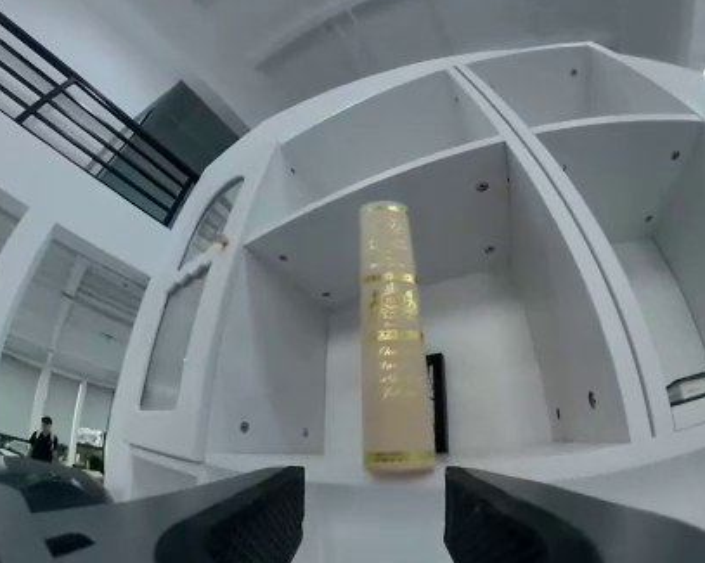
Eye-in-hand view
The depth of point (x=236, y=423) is 29 centimetres.
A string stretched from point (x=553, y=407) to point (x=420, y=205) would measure 32 centimetres.
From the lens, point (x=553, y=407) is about 25 centimetres away.
